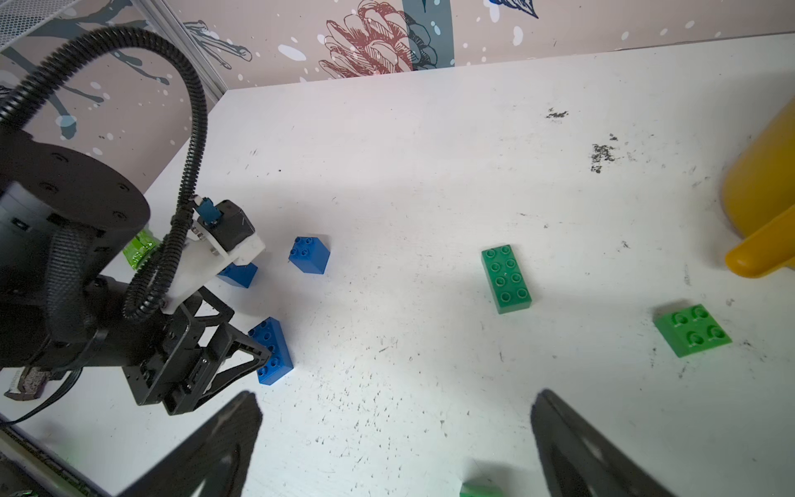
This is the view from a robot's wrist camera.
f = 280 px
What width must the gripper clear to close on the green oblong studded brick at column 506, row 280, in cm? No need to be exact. 3 centimeters
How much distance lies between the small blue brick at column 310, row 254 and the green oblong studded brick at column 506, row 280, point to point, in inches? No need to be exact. 9 inches
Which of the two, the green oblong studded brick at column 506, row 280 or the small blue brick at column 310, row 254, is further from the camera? the small blue brick
